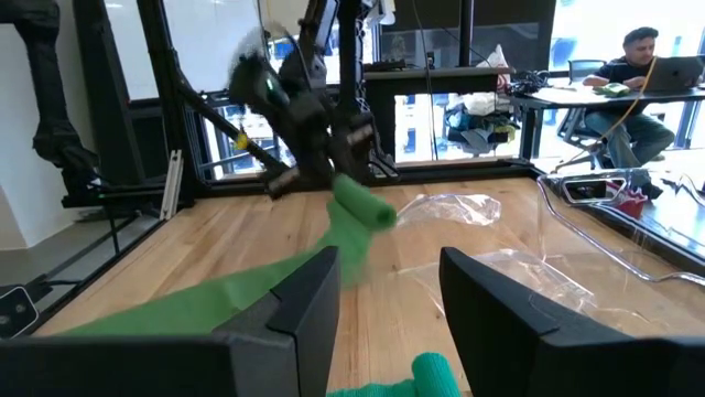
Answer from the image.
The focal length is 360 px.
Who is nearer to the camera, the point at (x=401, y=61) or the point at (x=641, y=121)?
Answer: point at (x=401, y=61)
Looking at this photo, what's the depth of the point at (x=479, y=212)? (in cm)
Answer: 60.0
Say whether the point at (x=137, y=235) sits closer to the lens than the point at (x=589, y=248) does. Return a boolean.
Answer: False
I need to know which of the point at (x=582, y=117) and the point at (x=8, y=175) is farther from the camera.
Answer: point at (x=582, y=117)
